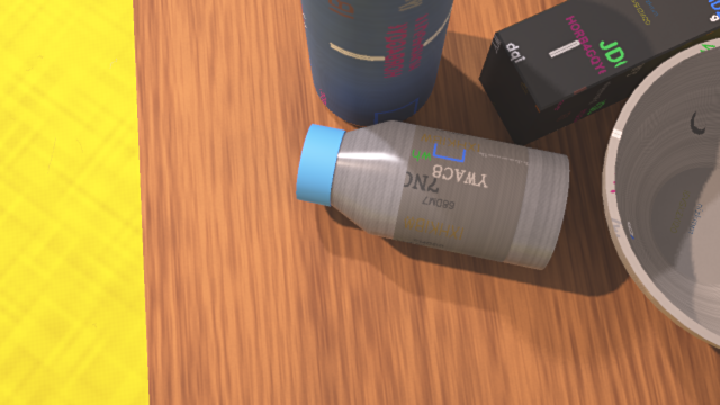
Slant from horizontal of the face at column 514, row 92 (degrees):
90
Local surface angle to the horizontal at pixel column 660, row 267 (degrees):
47
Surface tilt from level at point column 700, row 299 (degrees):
48
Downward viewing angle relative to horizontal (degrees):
75
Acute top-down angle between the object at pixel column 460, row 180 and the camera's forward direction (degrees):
77
